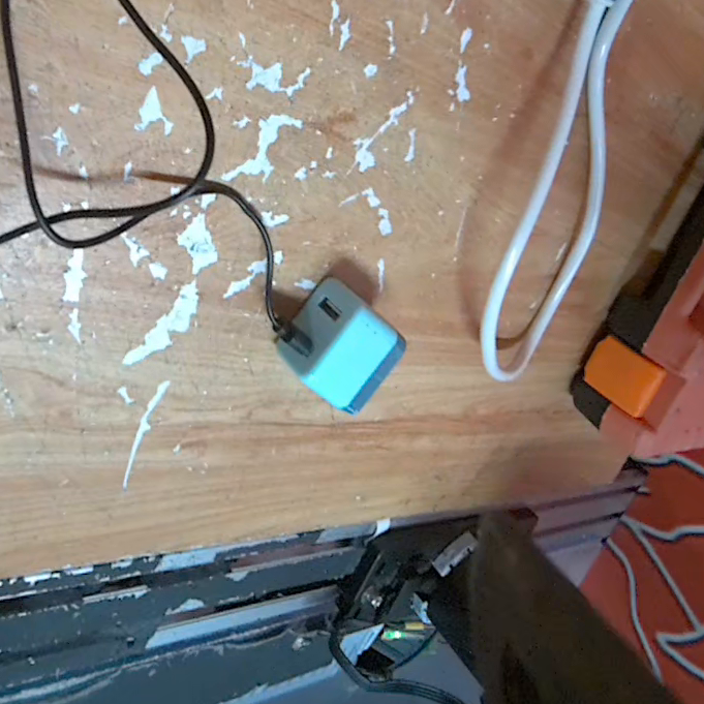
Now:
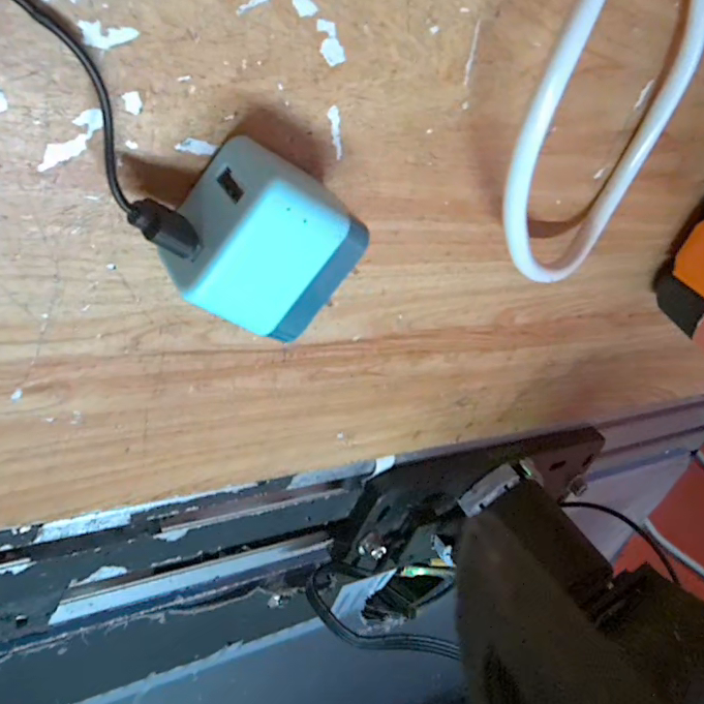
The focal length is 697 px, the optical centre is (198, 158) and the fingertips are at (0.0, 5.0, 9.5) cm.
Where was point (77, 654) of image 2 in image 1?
[161, 677]
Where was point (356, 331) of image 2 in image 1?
[377, 414]
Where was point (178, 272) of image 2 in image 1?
[296, 364]
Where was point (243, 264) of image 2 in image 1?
[339, 358]
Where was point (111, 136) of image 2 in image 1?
[269, 276]
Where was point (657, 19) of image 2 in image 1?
[568, 204]
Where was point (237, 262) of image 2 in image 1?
[336, 357]
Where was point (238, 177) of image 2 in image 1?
[333, 303]
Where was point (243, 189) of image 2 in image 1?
[338, 311]
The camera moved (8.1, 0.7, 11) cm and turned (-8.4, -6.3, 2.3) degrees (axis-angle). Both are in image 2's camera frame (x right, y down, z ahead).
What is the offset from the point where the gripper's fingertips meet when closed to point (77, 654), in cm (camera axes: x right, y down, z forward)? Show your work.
Same point in image 1: (161, 677)
Lens distortion: small
With the camera's turn undone = (161, 677) rotated by (8.4, 6.3, -2.3) degrees = (255, 533)
Disparity in x = 255 - 77 = 178 px
Pixels from centre = 255 - 198 = 57 px
Depth = (focal length * move right - pixels from centre * move ahead) / disparity = (697 * 8.1 - 57 * 11) / 178 = (5645.7 - 627) / 178 = 5018.7 / 178 = 28.2 cm
Right of the camera ~ -5.0 cm
Down from the camera ~ 18.9 cm
From the fingertips = (right, down, depth) - fingertips = (-5.0, 18.9, 28.2) - (0.0, 5.0, 9.5) = (-5.0, 13.9, 18.7) cm
Would the fingertips close on that exact spot? no
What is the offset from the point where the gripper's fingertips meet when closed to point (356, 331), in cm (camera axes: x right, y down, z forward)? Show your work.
Same point in image 1: (377, 414)
Lens distortion: small
With the camera's turn undone = (377, 414) rotated by (8.4, 6.3, -2.3) degrees = (460, 301)
Disparity in x = 460 - 356 = 104 px
Pixels from centre = 460 - 198 = 262 px
Depth = (focal length * move right - pixels from centre * move ahead) / disparity = (697 * 8.1 - 262 * 11) / 104 = (5645.7 - 2882) / 104 = 2763.7 / 104 = 26.6 cm
Right of the camera ~ 6.0 cm
Down from the camera ~ 6.2 cm
From the fingertips = (right, down, depth) - fingertips = (6.0, 6.2, 26.6) - (0.0, 5.0, 9.5) = (6.0, 1.2, 17.1) cm
Would the fingertips close on that exact spot? no
